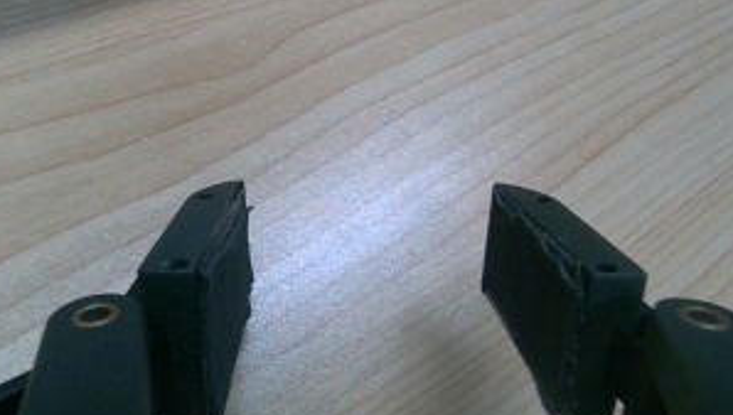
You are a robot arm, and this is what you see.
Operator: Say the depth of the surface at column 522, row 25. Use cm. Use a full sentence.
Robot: Measured from the camera, the surface at column 522, row 25 is 17.7 centimetres away.
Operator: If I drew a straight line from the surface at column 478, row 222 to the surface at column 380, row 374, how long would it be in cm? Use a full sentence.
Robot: As the crow flies, the surface at column 478, row 222 to the surface at column 380, row 374 is 4.7 centimetres.
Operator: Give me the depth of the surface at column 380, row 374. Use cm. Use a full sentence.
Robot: The estimated depth of the surface at column 380, row 374 from the camera is 10.9 centimetres.
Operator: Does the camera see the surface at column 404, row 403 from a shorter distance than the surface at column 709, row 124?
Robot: Yes.
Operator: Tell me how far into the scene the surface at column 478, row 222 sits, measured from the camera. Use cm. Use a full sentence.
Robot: The surface at column 478, row 222 lies at roughly 13.4 centimetres from the camera.
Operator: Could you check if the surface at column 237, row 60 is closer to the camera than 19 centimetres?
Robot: Yes.
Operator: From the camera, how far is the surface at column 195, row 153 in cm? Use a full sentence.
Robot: The surface at column 195, row 153 lies at roughly 12.2 centimetres from the camera.
